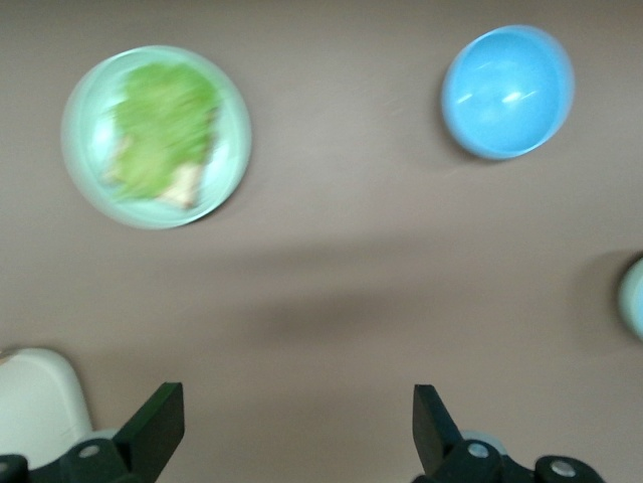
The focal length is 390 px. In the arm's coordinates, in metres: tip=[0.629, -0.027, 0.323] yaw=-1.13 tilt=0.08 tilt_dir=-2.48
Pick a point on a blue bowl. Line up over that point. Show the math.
Blue bowl: pixel (507, 90)
Where the gripper would land: (311, 252)
Offset right in the picture ≈ 0.238 m
Offset up in the picture ≈ 0.191 m
Picture right, in the arm's axes = (cos(yaw), sin(yaw)) = (cos(-1.13), sin(-1.13)) = (0.427, -0.904)
Picture up, in the arm's axes = (-sin(yaw), cos(yaw)) = (0.904, 0.427)
Move = offset right × picture right + offset up × picture up = 0.238 × (0.427, -0.904) + 0.191 × (0.904, 0.427) = (0.274, -0.134) m
Target = tip + move = (0.629, -0.027) + (0.274, -0.134) = (0.903, -0.161) m
Length of the move = √(0.274² + (-0.134)²) = 0.305 m
Lined up to begin with (within 0.02 m)? 0.305 ≥ 0.02, so no
